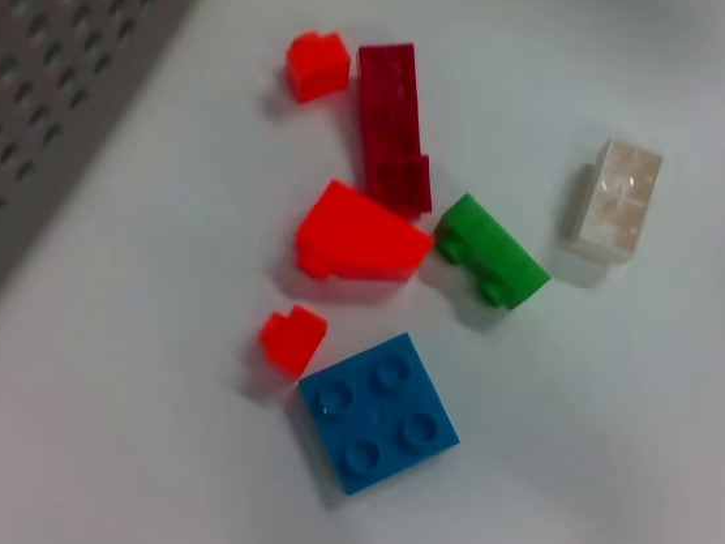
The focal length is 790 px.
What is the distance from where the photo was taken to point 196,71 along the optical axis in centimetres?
22.5

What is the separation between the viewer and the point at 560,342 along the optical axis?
0.705 ft

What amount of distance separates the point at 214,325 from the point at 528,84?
0.373 feet

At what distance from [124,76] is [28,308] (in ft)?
0.22

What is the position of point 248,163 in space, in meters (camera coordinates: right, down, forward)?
(-0.032, -0.030, 0.220)

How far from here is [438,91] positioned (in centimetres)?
23.0

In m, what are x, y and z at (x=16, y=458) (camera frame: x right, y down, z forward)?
(-0.085, 0.046, 0.196)

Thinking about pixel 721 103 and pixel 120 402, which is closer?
pixel 120 402

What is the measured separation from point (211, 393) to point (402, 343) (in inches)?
1.99

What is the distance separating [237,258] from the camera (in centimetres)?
21.3

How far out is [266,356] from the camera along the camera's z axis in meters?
0.21

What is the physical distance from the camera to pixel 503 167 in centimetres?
22.6

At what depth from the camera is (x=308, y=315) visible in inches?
7.76

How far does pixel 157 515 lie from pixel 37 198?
0.08 m

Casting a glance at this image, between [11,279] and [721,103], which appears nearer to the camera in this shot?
[11,279]

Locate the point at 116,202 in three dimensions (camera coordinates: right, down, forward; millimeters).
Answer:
(-66, -19, 214)

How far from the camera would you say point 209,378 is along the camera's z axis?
0.671 ft

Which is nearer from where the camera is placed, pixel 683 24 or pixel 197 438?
pixel 197 438

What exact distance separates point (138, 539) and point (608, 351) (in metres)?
0.13

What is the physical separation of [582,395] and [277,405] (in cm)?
8.0

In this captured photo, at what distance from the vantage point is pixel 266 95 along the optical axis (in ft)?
0.74
